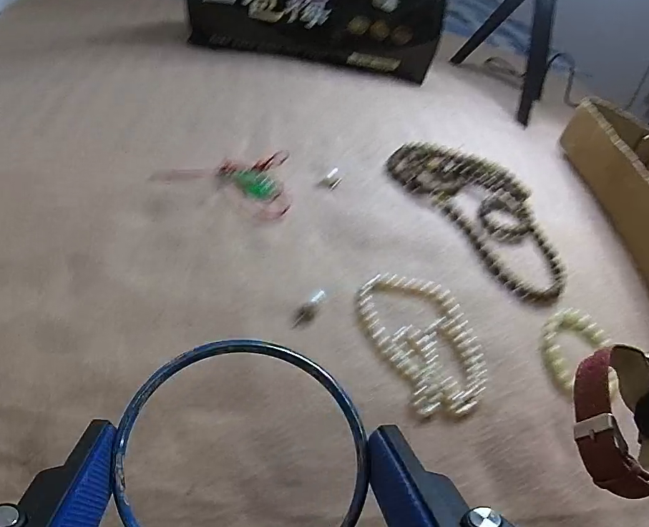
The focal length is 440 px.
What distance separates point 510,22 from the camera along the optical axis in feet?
3.002

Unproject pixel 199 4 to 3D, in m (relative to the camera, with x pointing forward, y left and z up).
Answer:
(0.344, 0.101, 0.242)

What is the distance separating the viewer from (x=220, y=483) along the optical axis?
0.472 ft

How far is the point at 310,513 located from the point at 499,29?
95.2 cm

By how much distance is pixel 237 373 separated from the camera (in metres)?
0.173

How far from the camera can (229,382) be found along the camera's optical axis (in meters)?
0.170

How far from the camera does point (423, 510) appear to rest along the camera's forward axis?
7.5cm

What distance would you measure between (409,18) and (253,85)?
16.4cm

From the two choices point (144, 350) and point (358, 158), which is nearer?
point (144, 350)

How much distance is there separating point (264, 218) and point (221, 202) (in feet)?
0.082

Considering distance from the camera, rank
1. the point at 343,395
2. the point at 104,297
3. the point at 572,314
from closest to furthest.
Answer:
the point at 343,395
the point at 104,297
the point at 572,314

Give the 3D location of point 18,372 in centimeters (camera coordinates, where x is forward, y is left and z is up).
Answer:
(14.7, 12.6, -4.3)

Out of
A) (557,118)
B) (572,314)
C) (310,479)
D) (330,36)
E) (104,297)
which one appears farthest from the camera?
(557,118)

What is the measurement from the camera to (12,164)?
0.221 meters

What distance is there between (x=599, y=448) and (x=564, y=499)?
6.2 centimetres

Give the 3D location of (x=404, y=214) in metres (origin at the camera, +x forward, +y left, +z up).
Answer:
(0.260, -0.048, 0.029)

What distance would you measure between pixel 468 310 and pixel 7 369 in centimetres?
22.3

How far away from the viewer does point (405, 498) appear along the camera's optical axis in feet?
0.272

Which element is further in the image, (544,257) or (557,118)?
(557,118)

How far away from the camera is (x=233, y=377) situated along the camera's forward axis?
17.2 centimetres

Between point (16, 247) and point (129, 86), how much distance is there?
0.175 metres

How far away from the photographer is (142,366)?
16.4cm

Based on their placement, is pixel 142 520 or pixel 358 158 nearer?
pixel 142 520
